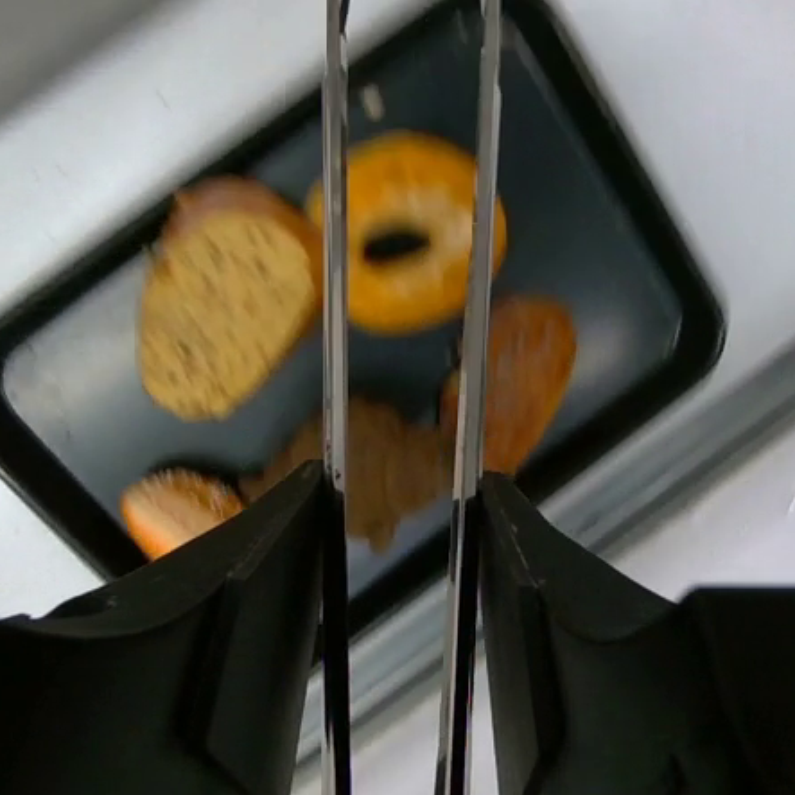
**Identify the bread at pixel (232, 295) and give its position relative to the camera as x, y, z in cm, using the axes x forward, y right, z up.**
[30.5, -8.5, 4.6]

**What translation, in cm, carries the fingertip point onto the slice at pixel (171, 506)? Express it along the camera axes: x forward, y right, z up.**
[17.0, -11.1, -3.1]

